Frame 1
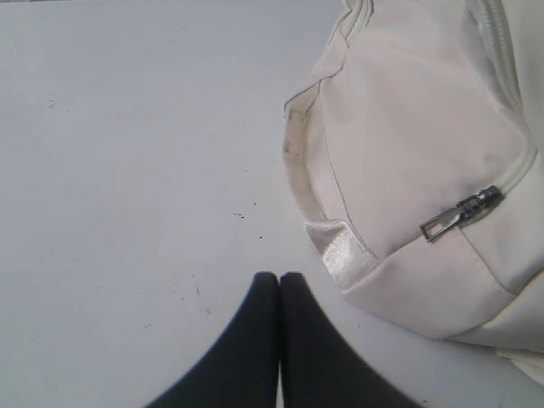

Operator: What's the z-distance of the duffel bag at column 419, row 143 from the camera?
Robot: It's roughly 0.251 metres from the lens.
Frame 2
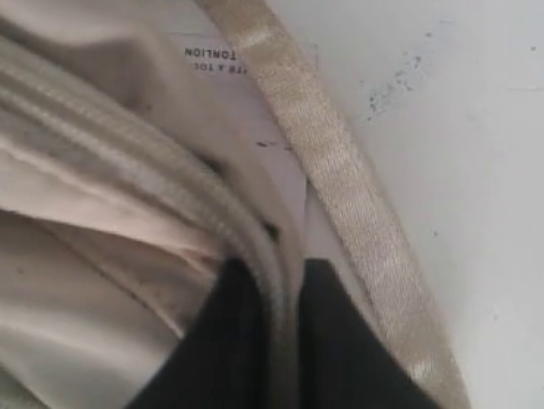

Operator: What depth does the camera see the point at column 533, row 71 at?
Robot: Estimated at 0.201 metres.
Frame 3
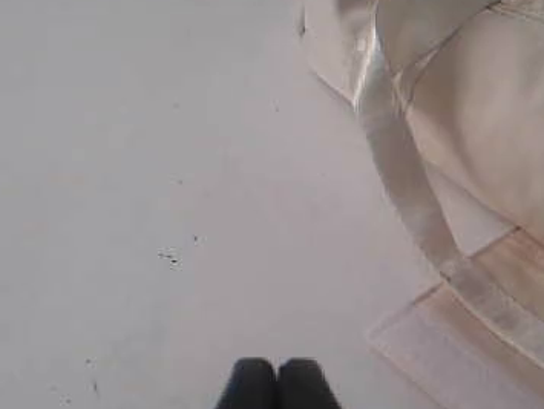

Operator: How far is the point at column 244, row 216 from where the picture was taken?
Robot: 0.331 metres or so.
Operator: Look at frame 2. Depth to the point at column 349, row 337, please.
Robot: Close to 0.094 metres.
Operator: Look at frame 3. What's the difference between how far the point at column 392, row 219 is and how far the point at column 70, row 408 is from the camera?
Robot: Around 0.064 metres deeper.
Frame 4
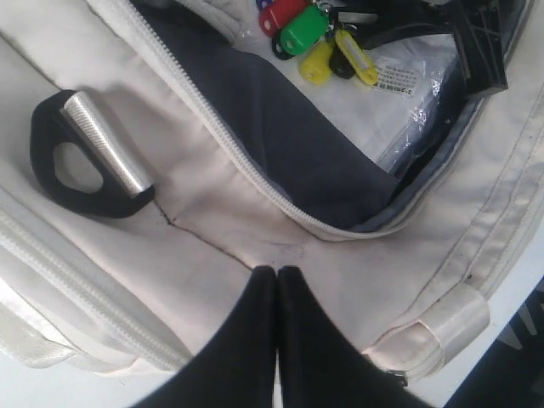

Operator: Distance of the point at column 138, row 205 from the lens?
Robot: 0.155 metres.
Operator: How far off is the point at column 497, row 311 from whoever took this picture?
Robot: Somewhere near 0.444 metres.
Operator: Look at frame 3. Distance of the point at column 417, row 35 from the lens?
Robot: Depth: 0.280 metres.
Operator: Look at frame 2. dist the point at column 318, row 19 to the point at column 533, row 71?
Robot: Estimated: 0.063 metres.
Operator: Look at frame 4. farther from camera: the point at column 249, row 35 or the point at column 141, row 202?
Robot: The point at column 249, row 35 is further away.
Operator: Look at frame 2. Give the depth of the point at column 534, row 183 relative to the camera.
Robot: About 0.209 metres from the camera.
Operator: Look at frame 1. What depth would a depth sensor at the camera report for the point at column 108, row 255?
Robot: Depth: 0.301 metres.
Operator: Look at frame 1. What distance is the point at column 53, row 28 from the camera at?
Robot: 0.587 metres, roughly.
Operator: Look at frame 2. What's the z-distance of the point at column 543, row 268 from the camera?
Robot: I'd say 0.216 metres.
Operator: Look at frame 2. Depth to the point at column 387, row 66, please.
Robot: The depth is 0.209 metres.
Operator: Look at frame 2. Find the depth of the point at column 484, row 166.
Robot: It's about 0.209 metres away.
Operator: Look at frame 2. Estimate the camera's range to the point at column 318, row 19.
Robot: About 0.211 metres from the camera.
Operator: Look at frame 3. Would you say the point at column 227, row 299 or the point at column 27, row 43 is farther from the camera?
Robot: The point at column 27, row 43 is the farther one.
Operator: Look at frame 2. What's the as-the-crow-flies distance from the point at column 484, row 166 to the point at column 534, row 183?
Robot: Close to 0.015 metres.
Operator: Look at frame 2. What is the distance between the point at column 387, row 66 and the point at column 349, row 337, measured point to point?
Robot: About 0.131 metres, straight-line.
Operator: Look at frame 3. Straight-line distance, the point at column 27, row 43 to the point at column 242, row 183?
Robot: Estimated: 0.183 metres.
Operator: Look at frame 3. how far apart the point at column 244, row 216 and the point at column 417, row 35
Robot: About 0.107 metres.
